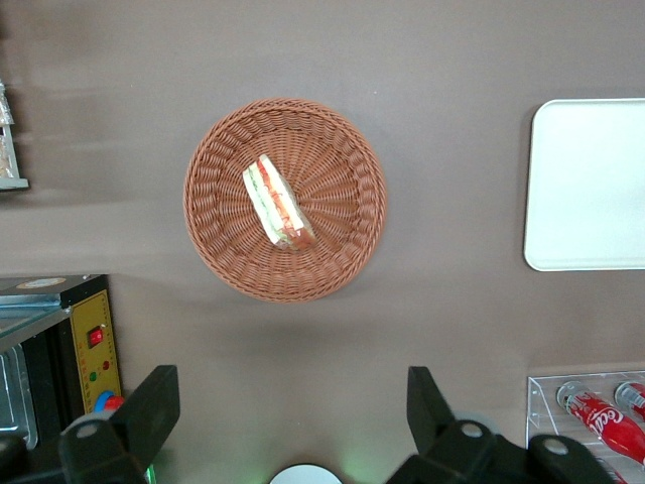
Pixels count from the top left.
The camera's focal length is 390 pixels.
dist the tray located at (590, 187) to the sandwich located at (277, 202): 19.5 in
the basket physical width: 11.5 in
the tray camera range: 24.2 in
the sandwich distance from viewpoint: 20.4 in
depth reading for the basket: 23.7 in
